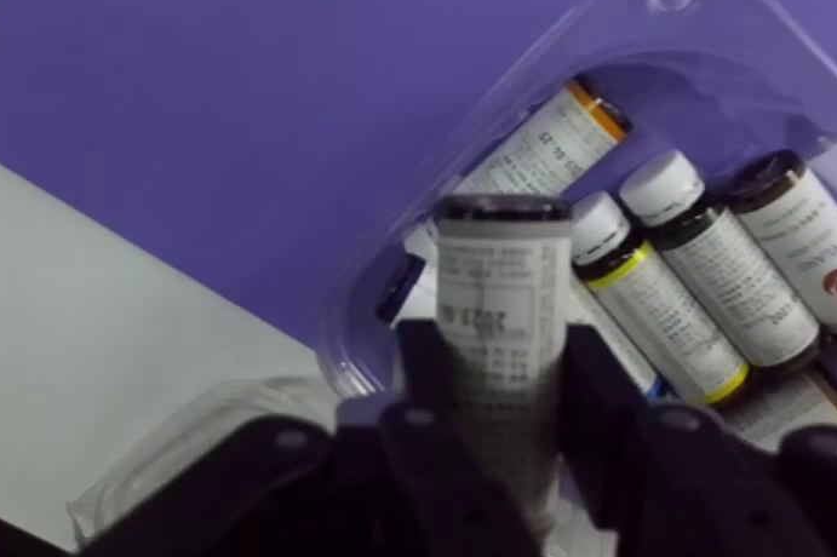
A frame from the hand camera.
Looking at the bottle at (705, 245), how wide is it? 2.3 cm or so.
